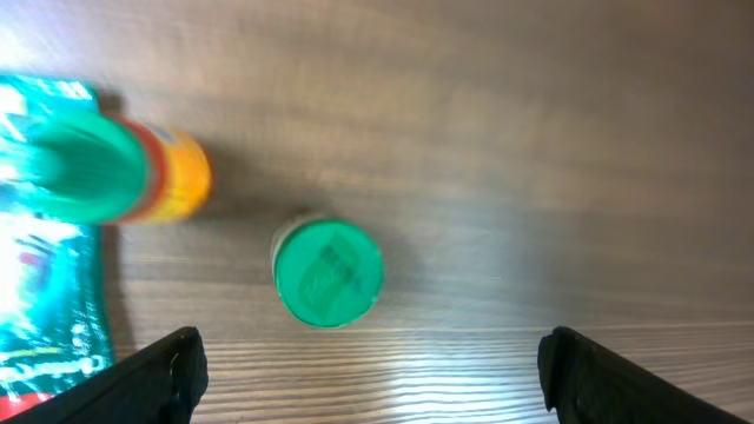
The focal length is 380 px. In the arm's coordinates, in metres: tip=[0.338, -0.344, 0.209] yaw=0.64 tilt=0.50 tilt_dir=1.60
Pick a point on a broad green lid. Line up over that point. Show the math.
Broad green lid: at (328, 269)
Going straight down, the gripper lands at: (307, 259)
Gap right in the picture: about 0.012 m
Gap up in the picture: about -0.007 m
Picture right, in the arm's axes = (cos(yaw), sin(yaw)) = (cos(0.64), sin(0.64)) = (0.802, 0.597)
Picture up, in the arm's axes = (-sin(yaw), cos(yaw)) = (-0.597, 0.802)
Move = gap right * picture right + gap up * picture up = 0.012 * (0.802, 0.597) + (-0.007) * (-0.597, 0.802) = (0.014, 0.002) m
New position = tip + move = (0.338, -0.344) + (0.014, 0.002) = (0.352, -0.342) m
Length of the move = sqrt(0.014^2 + 0.002^2) = 0.014 m
Lined up to begin with (within 0.02 m)? 0.014 < 0.02, so yes
